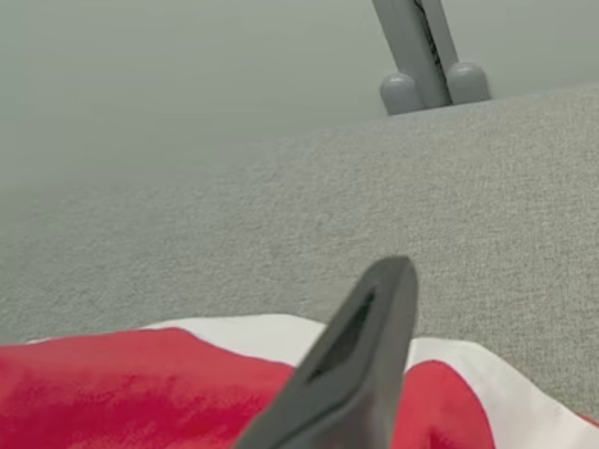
Between the surface at x=587, y=278 and the surface at x=28, y=434, which is at greater depth?
The surface at x=587, y=278
I want to know how far the surface at x=245, y=75 is from the camera.
About 32.7in
Could you check which is nearer to the camera, the surface at x=83, y=211 or the surface at x=508, y=399?
The surface at x=508, y=399
